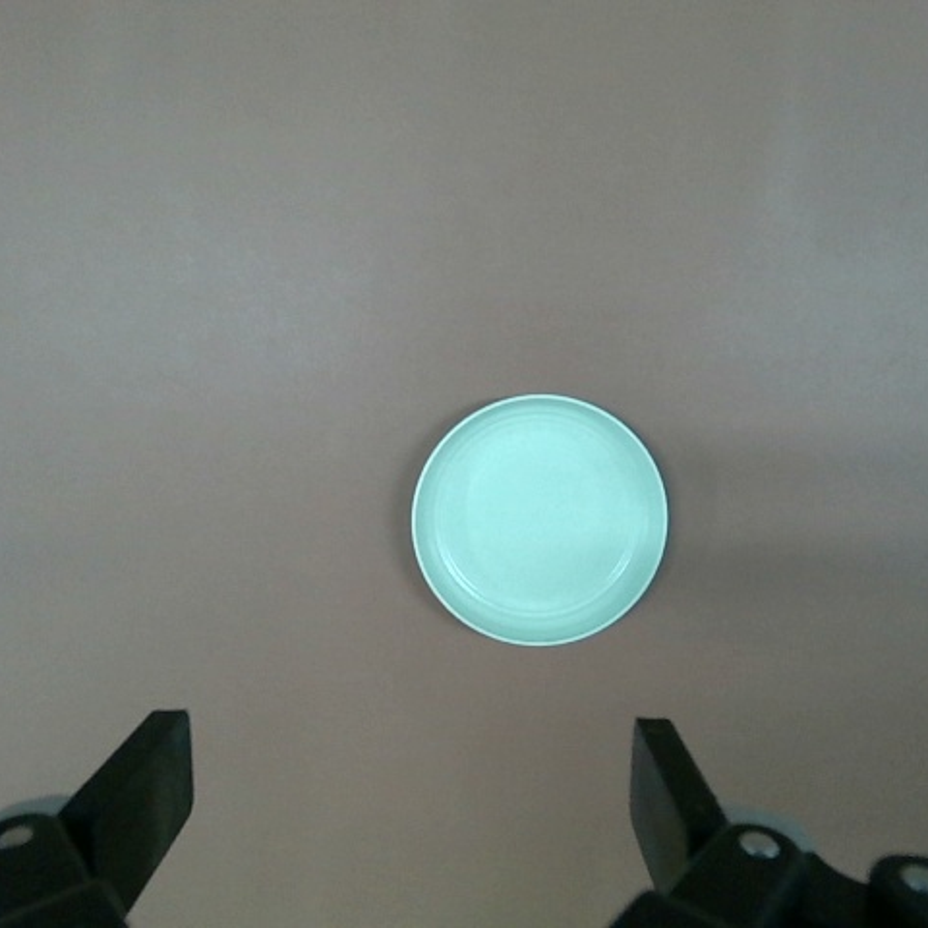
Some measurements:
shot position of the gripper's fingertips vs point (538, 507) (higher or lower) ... lower
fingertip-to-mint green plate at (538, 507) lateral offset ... right 0.07 meters
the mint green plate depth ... 0.60 meters
